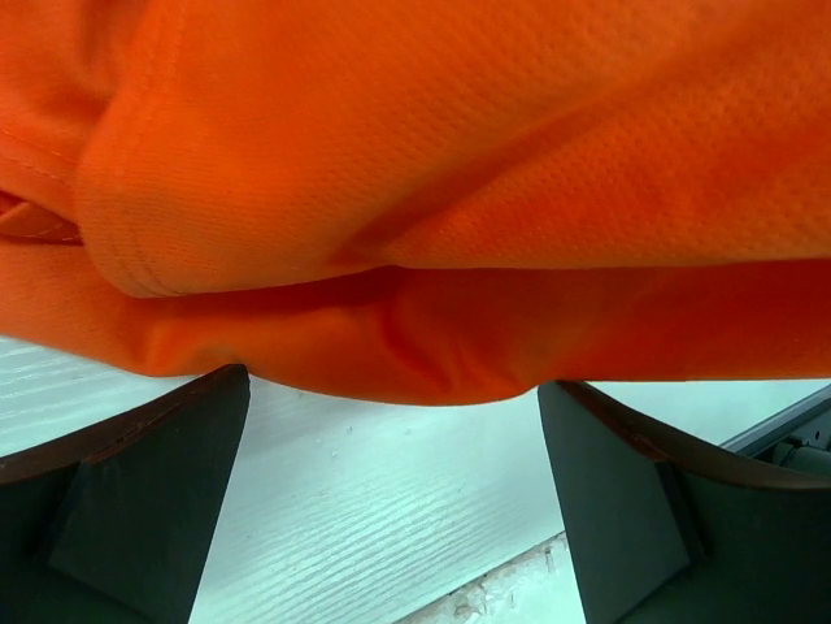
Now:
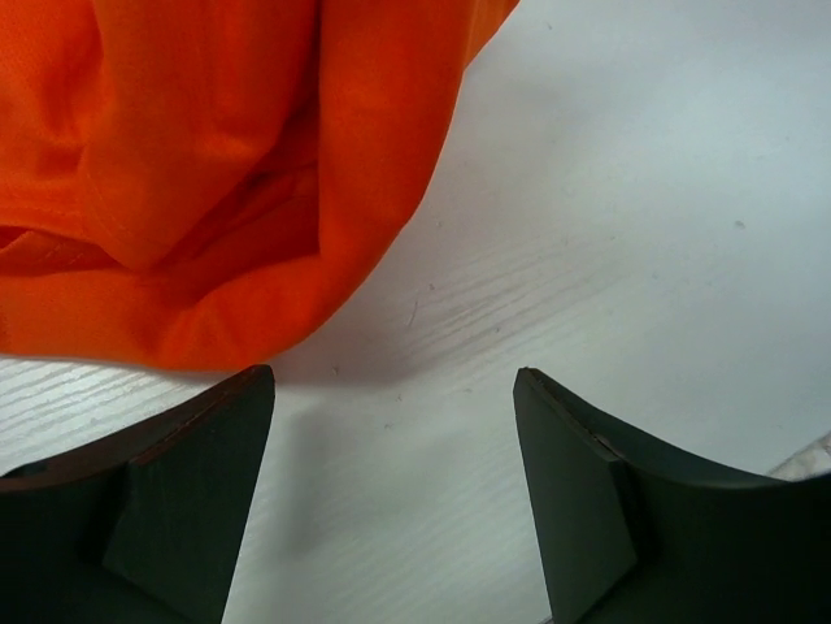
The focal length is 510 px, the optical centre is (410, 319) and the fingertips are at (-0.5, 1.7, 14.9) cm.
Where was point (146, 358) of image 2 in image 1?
[129, 362]
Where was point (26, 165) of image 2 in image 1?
[29, 90]
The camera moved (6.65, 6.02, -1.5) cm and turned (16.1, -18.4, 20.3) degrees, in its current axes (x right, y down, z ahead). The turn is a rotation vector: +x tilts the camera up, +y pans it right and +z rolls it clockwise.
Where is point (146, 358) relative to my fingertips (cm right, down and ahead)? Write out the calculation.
Same point in image 1: (129, 362)
Lens distortion: small
With the camera's turn undone = (129, 362) rotated by (-16.1, 18.4, -20.3) degrees = (355, 566)
Parallax in x = 355 - 146 = 209 px
Pixels from centre = 355 - 410 = -55 px
Depth = (focal length * move right - pixels from centre * move ahead) / parallax = (510 * 6.65 - (-55) * (-1.5)) / 209 = (3391.5 - 82.5) / 209 = 3309 / 209 = 15.8 cm
Right of the camera = (x - centre x) * depth / focal length = (146 - 410) * 15.8 / 510 = -8.2 cm
Down from the camera = (y - centre y) * depth / focal length = (358 - 319) * 15.8 / 510 = 1.2 cm
From the fingertips = (right, down, depth) - fingertips = (-8.2, 1.2, 15.8) - (-0.5, 1.7, 14.9) = (-7.7, -0.5, 0.9) cm
Between the fingers? no
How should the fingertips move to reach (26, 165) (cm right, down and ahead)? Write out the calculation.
Same point in image 1: (29, 90)
Lens distortion: small
With the camera's turn undone = (29, 90) rotated by (-16.1, 18.4, -20.3) degrees = (229, 356)
Parallax in x = 229 - 26 = 203 px
Pixels from centre = 229 - 410 = -181 px
Depth = (focal length * move right - pixels from centre * move ahead) / parallax = (510 * 6.65 - (-181) * (-1.5)) / 203 = (3391.5 - 271.5) / 203 = 3120 / 203 = 15.4 cm
Right of the camera: about -11.8 cm
Down from the camera: about -4.7 cm
From the fingertips = (right, down, depth) - fingertips = (-11.8, -4.7, 15.4) - (-0.5, 1.7, 14.9) = (-11.3, -6.4, 0.5) cm
Between the fingers? no
